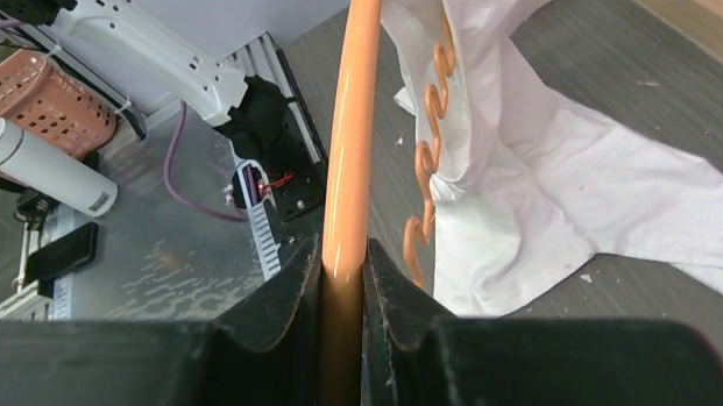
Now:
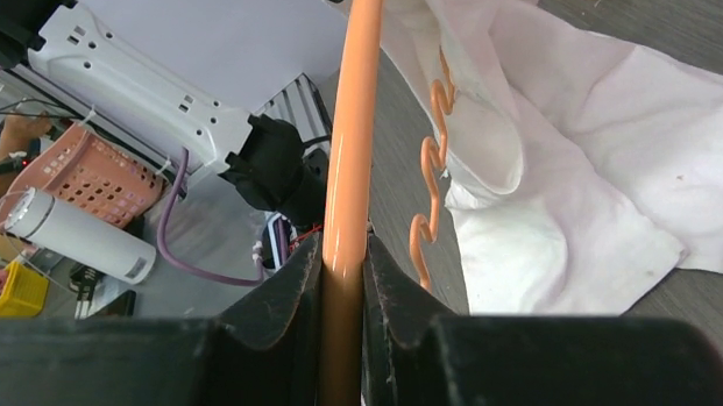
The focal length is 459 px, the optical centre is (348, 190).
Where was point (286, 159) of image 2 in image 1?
[276, 116]
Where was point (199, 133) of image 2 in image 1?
[206, 88]
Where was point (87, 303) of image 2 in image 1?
[37, 233]
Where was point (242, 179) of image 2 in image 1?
[240, 130]
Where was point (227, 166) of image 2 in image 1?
[228, 118]
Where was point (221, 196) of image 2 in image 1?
[183, 140]
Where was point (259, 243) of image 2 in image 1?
[230, 186]
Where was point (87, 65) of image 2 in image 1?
[113, 26]
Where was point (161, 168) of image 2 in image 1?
[121, 107]
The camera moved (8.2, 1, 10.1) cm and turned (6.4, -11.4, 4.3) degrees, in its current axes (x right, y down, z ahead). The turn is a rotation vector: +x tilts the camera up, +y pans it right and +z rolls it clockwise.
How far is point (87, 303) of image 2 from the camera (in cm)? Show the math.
Same point in image 1: (37, 233)
Lens distortion: small
With the camera's turn undone = (37, 233) rotated by (-6.4, 11.4, -4.3) degrees = (157, 297)
Disparity in x = 157 - 87 = 70 px
Pixels from centre = 157 - 348 = -191 px
Depth = (focal length * move right - pixels from centre * move ahead) / disparity = (459 * 8.2 - (-191) * 10.1) / 70 = (3763.8 - (-1929.1)) / 70 = 5692.9 / 70 = 81.3 cm
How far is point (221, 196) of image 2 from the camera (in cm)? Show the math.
Same point in image 1: (183, 140)
Lens distortion: small
With the camera's turn undone = (183, 140) rotated by (-6.4, 11.4, -4.3) degrees = (280, 201)
Disparity in x = 280 - 221 = 59 px
Pixels from centre = 280 - 348 = -68 px
Depth = (focal length * move right - pixels from centre * move ahead) / disparity = (459 * 8.2 - (-68) * 10.1) / 59 = (3763.8 - (-686.8)) / 59 = 4450.6 / 59 = 75.4 cm
